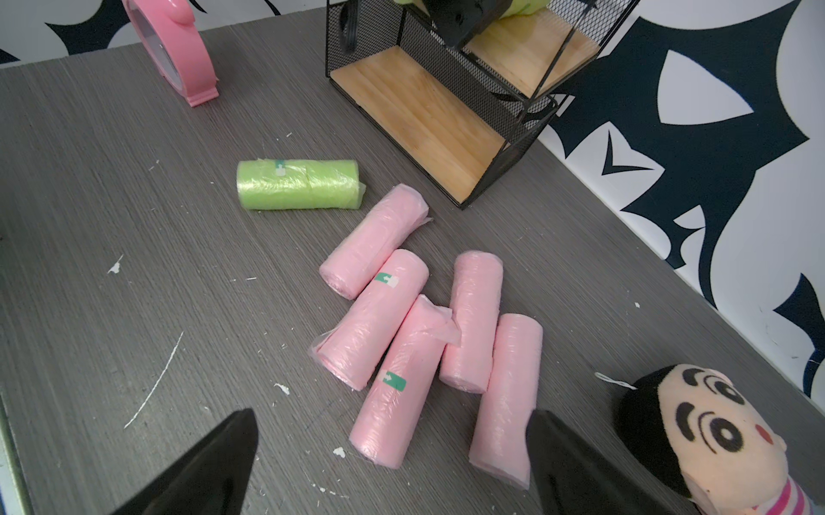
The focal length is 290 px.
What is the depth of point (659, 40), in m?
0.373
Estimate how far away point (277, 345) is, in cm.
28.8
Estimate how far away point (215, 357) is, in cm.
27.4
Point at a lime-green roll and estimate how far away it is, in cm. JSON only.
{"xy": [276, 183], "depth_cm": 31.7}
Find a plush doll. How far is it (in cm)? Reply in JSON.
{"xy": [689, 426], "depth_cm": 25.0}
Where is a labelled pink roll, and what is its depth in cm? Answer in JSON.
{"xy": [391, 410], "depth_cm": 24.2}
